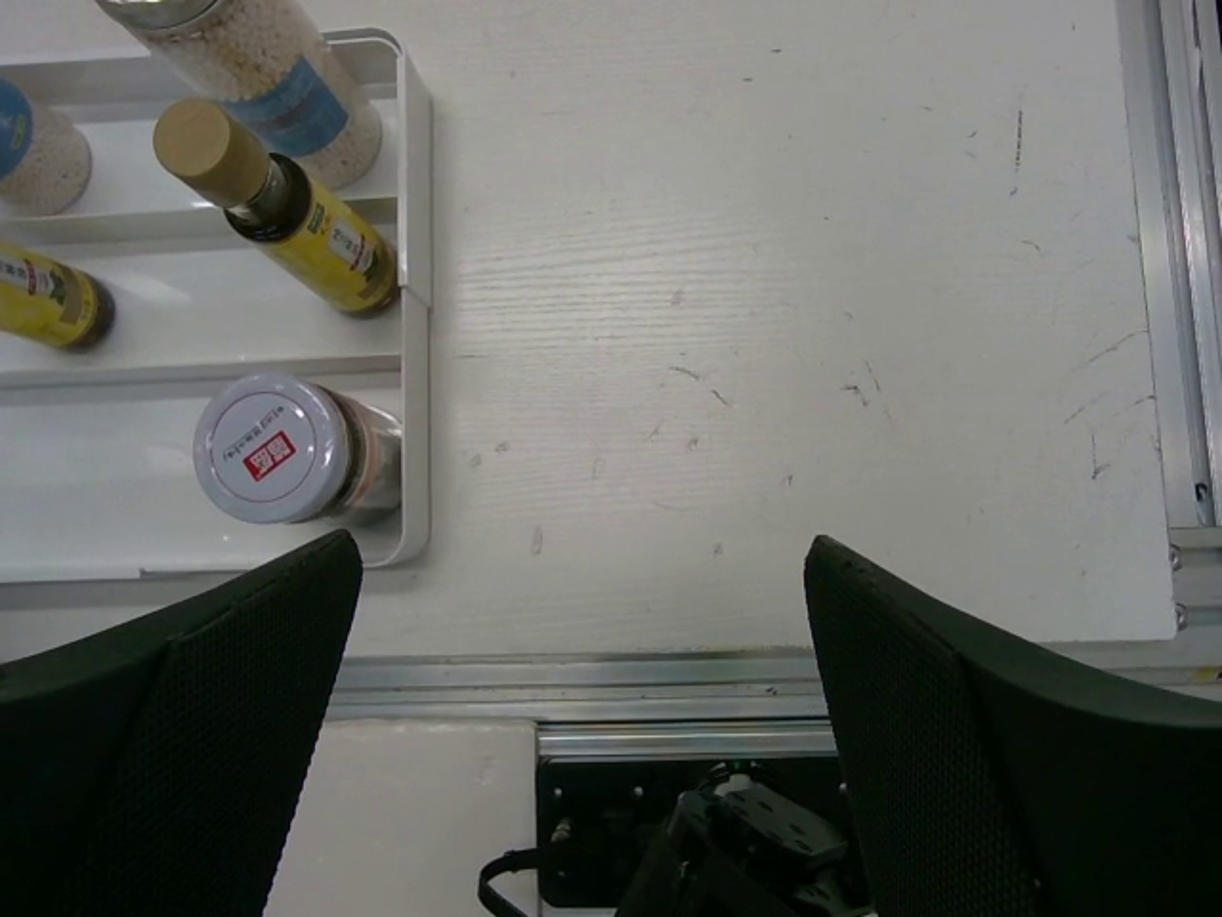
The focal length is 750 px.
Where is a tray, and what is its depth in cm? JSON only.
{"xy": [104, 501], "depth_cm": 39.9}
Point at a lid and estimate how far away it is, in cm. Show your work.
Pixel: (273, 453)
Edge pixels: (195, 447), (348, 447)
Apparent size = 348 - 195 = 153 px
Physical size ~ 6.2 cm
Depth = focal length * physical size / apparent size = 750 * 6.2 / 153 = 30.4 cm
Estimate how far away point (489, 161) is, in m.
0.401
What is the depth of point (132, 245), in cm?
40.8
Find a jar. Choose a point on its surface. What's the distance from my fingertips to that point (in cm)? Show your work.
Where the fingertips would meet: pixel (579, 553), depth ~ 14.9 cm
Jar: pixel (44, 151), depth ~ 38.3 cm
Forward = object depth - fingertip depth = 38.3 - 14.9 = 23.4 cm
Right of the fingertips ~ -28.7 cm
Down from the fingertips ~ -18.1 cm
Straight-line distance = sqrt(forward**2 + right**2 + down**2) = sqrt(23.4**2 + (-28.7)**2 + (-18.1)**2) = 41.2 cm
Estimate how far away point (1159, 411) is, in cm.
37.2
